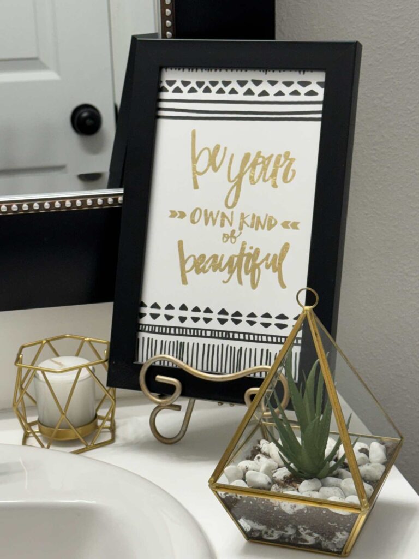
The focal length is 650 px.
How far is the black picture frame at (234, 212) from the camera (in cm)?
59.4
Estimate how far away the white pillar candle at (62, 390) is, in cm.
62.3
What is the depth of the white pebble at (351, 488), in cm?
44.7
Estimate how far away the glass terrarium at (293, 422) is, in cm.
46.8
